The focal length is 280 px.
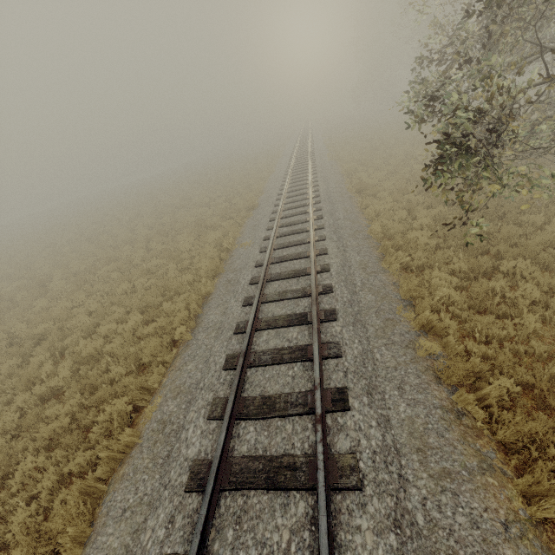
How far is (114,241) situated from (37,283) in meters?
5.67

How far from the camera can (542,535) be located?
3.16m

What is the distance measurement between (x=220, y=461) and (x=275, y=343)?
249cm

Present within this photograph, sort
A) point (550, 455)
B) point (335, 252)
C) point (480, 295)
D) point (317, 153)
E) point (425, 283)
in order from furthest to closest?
point (317, 153)
point (335, 252)
point (425, 283)
point (480, 295)
point (550, 455)

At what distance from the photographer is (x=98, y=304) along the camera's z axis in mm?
10969

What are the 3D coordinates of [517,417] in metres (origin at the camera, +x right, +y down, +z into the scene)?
(3.35, 1.96, 3.88)

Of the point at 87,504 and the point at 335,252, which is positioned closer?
the point at 87,504

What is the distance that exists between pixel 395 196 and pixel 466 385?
9.58 m

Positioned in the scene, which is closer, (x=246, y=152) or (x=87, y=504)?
(x=87, y=504)

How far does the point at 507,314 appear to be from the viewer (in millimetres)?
5875

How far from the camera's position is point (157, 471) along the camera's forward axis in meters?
4.55

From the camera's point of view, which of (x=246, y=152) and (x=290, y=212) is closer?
(x=290, y=212)

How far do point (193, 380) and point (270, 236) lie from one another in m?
6.80

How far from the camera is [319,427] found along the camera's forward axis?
4.10m

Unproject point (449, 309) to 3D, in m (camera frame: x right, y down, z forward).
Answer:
(3.94, 0.72, 6.34)

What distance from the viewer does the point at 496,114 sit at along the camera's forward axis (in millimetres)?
6168

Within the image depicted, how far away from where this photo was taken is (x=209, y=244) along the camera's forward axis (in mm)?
14273

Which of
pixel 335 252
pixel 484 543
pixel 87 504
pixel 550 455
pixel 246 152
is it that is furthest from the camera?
pixel 246 152

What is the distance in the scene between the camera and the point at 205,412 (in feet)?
16.7

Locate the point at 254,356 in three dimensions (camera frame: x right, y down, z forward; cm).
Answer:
(-49, 168, 588)

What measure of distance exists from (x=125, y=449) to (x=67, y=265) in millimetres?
16409

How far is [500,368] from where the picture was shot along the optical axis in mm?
4848
